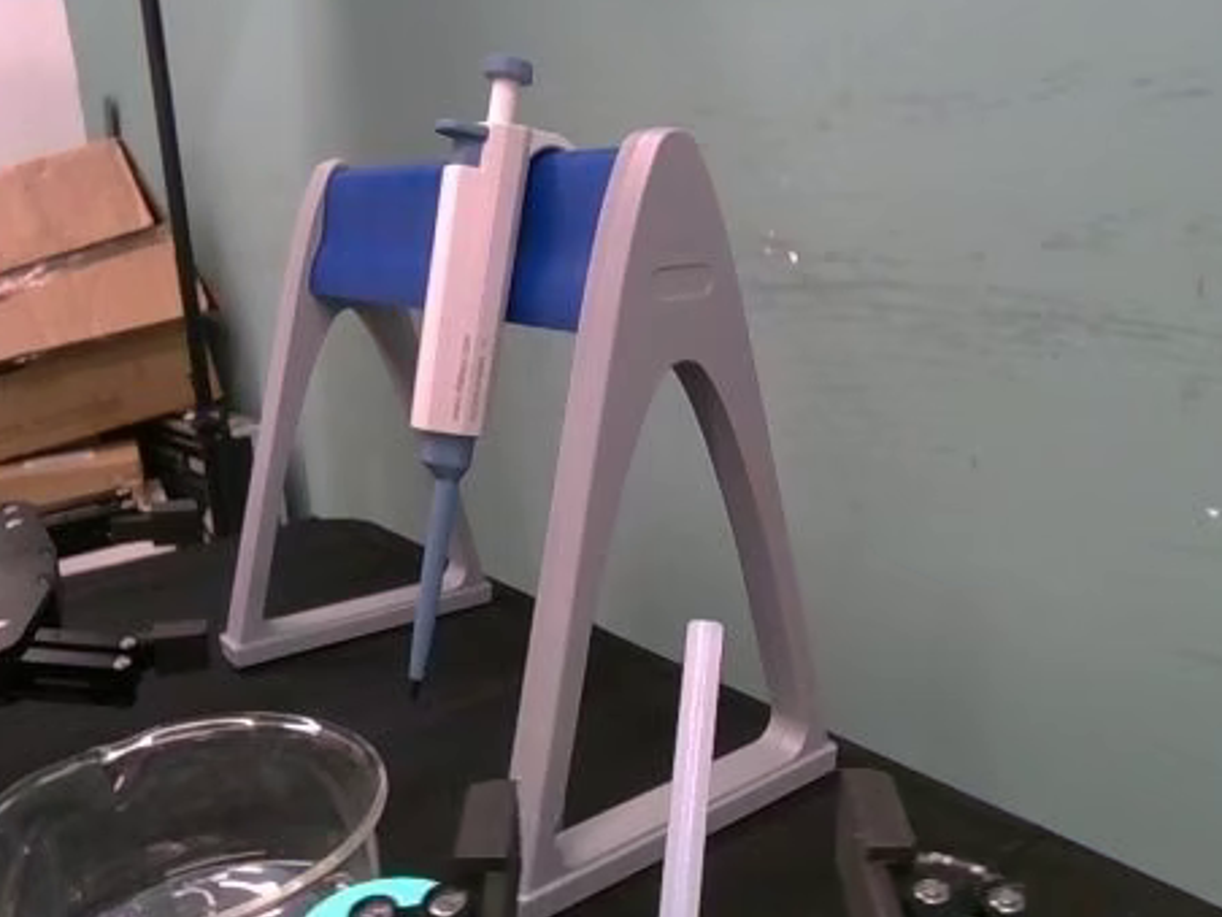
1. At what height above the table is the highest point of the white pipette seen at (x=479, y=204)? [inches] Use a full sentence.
Measured up from the table, the highest point of the white pipette seen at (x=479, y=204) is at 10.7in.
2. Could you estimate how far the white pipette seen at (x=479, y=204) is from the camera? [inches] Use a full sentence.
The camera's distance to the white pipette seen at (x=479, y=204) comes out to 15.8in.
